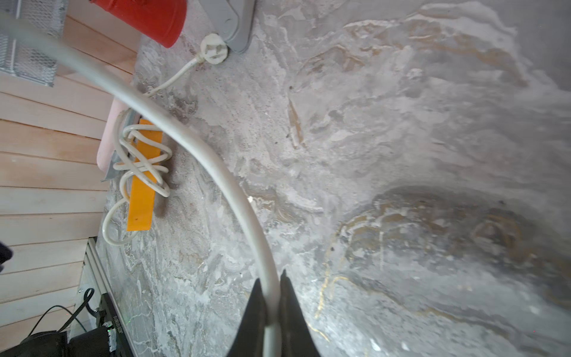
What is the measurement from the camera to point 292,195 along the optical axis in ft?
0.64

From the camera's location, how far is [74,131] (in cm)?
50.1

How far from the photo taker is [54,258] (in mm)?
549

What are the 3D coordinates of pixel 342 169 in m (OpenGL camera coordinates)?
(0.058, 0.005, -0.170)

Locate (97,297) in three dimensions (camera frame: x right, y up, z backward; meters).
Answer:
(-0.439, -0.285, -0.498)

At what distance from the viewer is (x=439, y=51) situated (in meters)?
0.14

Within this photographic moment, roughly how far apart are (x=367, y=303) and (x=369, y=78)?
0.16 m

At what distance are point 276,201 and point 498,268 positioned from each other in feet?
0.52

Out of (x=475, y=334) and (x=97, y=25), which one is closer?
(x=475, y=334)

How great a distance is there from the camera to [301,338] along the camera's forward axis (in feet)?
0.20

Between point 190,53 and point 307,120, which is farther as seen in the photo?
point 190,53

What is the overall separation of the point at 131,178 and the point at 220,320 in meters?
0.22

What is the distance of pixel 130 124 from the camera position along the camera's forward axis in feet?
0.97

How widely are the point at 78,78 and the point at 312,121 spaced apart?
1.987 ft

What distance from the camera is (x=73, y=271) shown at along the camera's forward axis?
0.59 meters

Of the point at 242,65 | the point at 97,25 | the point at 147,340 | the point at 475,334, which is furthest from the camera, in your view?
the point at 97,25

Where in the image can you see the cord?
[216,161]

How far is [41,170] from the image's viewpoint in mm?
480
